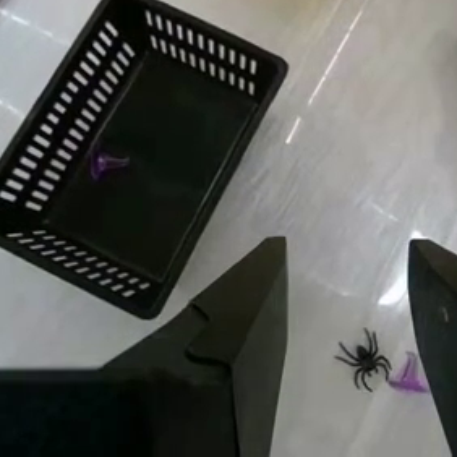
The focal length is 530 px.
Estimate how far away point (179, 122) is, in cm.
33.1
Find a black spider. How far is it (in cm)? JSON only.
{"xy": [365, 360], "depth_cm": 30.8}
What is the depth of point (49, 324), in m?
0.306
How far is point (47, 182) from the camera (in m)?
0.306
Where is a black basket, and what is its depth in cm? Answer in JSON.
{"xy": [106, 183], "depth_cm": 32.1}
